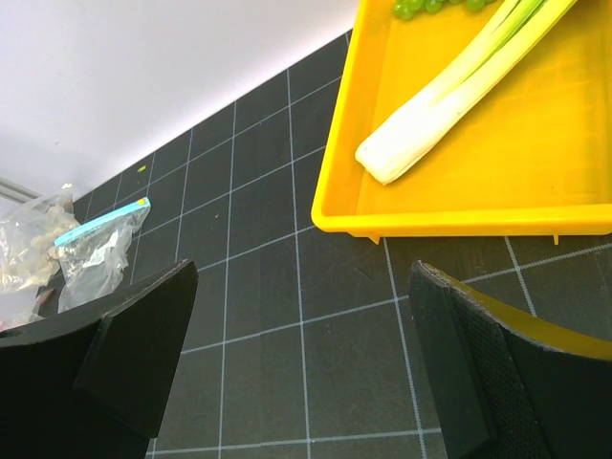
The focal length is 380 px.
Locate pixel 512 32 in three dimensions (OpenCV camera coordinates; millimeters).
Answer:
(184, -177, 333)

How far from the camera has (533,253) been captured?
296 millimetres

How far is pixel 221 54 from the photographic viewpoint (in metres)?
0.58

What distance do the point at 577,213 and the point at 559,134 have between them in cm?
11.6

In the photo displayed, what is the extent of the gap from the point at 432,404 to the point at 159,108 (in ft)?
2.07

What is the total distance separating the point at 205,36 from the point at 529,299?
0.55 m

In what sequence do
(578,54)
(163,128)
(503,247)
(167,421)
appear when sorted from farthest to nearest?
(163,128) → (167,421) → (578,54) → (503,247)

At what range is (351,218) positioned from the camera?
33.1 centimetres

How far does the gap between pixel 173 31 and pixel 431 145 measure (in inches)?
16.73

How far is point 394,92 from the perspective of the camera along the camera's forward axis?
1.457ft

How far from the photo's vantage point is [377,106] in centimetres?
44.8

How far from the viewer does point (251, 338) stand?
0.42m

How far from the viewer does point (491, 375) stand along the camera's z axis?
8.5 cm

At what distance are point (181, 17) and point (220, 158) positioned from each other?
0.672 feet

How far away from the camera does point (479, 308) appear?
92 millimetres

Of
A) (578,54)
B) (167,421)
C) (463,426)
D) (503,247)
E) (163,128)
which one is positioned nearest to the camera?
(463,426)

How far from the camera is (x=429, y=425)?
288 millimetres

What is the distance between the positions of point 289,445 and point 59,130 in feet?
2.28

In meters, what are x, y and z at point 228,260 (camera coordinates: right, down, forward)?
(-0.103, 0.041, 0.488)

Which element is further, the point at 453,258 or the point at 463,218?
the point at 453,258

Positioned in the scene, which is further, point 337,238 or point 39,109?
point 39,109

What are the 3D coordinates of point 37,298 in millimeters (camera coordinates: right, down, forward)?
(-548, 142, 752)

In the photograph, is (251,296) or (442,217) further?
(251,296)
